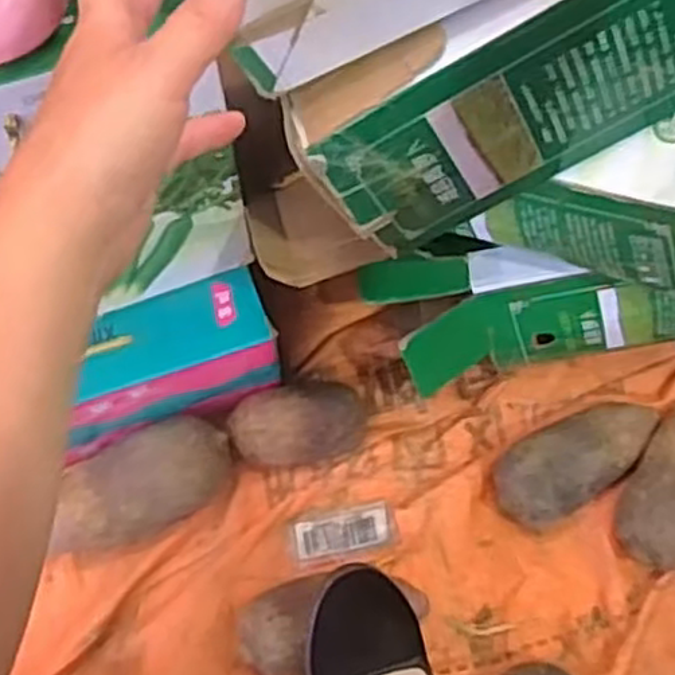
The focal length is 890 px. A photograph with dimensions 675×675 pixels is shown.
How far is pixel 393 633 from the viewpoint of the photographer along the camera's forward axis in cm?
66.2

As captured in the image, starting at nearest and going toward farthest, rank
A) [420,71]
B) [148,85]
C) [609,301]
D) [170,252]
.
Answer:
[148,85], [420,71], [170,252], [609,301]

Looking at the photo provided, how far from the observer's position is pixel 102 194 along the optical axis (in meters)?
0.295

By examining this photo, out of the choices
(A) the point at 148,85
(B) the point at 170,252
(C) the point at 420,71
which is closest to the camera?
(A) the point at 148,85

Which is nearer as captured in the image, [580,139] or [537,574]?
[580,139]

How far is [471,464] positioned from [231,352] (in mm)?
236

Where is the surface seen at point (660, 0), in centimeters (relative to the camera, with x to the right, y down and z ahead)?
(17.0, -17.7, 45.5)

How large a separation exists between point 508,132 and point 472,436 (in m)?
0.347

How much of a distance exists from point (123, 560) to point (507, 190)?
1.404 feet

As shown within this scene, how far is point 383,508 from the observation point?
29.76 inches

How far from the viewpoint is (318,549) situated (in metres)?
0.759

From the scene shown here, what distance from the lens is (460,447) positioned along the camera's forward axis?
30.75 inches

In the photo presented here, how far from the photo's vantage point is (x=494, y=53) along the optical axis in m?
0.460

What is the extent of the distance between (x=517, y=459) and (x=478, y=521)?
0.072 metres

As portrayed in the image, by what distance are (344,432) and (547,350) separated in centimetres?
18.4

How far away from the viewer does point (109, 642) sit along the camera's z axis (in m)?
0.734

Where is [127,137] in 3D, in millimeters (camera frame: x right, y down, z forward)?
(-70, -67, 298)

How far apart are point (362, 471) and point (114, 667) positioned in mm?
248

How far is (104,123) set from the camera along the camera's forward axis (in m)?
0.297

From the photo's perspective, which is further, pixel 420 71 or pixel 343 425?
pixel 343 425

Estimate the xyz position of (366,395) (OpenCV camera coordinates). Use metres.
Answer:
(0.026, 0.051, 0.790)

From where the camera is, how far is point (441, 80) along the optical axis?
46.6cm

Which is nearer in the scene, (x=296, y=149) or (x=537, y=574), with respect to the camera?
(x=296, y=149)
